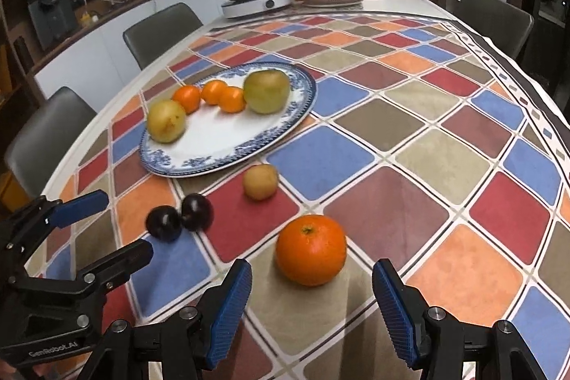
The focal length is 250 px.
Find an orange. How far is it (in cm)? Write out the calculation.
Location: (311, 245)
Opposite edges: (311, 214), (311, 286)
Size in the image = 286 - 214 = 72 px
True size ≈ 3.9 cm
Distance = focal length × true size / size in the image = 250 × 3.9 / 72 = 13.5 cm
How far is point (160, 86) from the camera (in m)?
0.38
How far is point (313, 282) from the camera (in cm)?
13.1
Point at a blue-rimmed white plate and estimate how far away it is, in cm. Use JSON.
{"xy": [217, 139], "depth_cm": 23.9}
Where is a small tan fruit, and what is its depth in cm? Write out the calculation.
Location: (261, 178)
Opposite edges: (258, 165), (263, 200)
Size in the image = √((263 - 258)² + (200 - 165)²) = 35 px
True size ≈ 2.5 cm
Distance = focal length × true size / size in the image = 250 × 2.5 / 35 = 17.9 cm
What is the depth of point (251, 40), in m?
0.46
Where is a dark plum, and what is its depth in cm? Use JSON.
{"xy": [163, 219], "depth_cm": 16.1}
